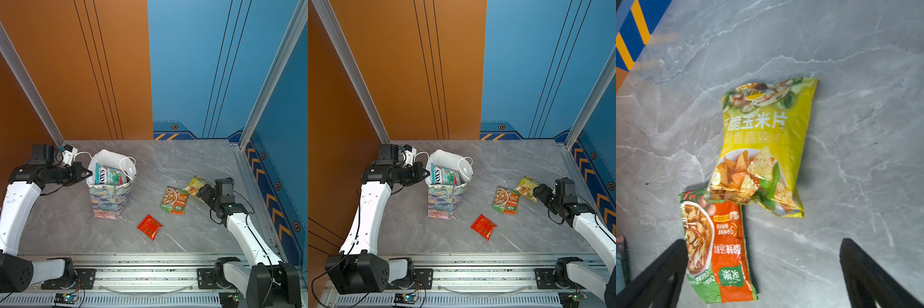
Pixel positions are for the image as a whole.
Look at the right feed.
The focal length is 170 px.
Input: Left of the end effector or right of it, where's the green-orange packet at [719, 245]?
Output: left
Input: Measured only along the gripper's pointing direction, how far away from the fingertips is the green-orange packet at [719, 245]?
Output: 0.086 metres
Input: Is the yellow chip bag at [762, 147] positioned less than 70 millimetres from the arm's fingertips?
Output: no
